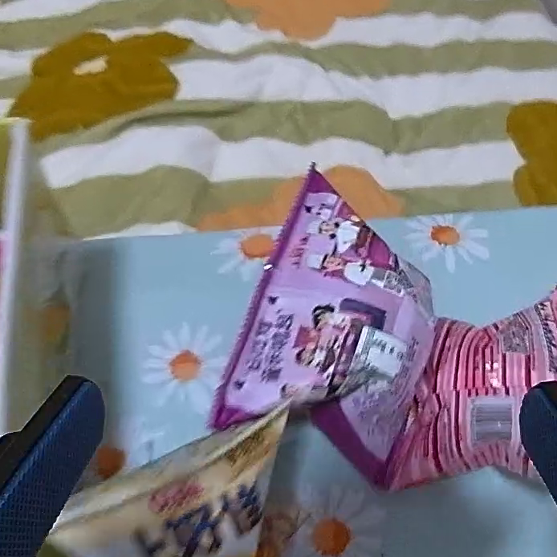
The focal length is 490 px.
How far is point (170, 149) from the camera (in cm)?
55.5
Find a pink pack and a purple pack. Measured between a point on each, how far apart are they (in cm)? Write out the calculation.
Pink pack: pixel (477, 376), depth ≈ 23.1 cm
Purple pack: pixel (339, 328), depth ≈ 22.7 cm
Difference across the image ≈ 7.5 cm
Depth difference = 23.1 - 22.7 = 0.4 cm
Straight-line distance = √(difference across the image² + depth difference²) = √(7.5² + 0.4²) = 7.5 cm
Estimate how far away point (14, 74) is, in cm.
60.3
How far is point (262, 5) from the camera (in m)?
0.691
